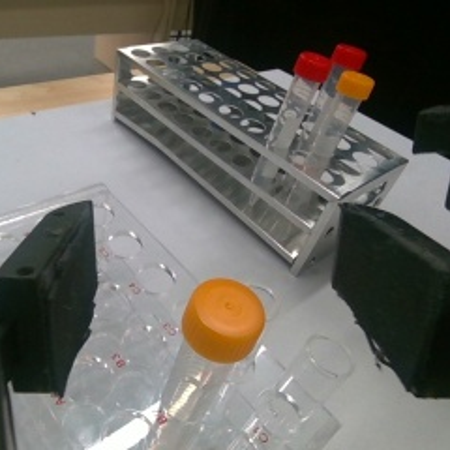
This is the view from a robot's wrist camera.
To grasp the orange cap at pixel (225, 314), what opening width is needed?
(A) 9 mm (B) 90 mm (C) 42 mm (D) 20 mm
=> D
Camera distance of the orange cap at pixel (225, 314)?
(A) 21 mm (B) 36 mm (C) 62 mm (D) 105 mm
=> D
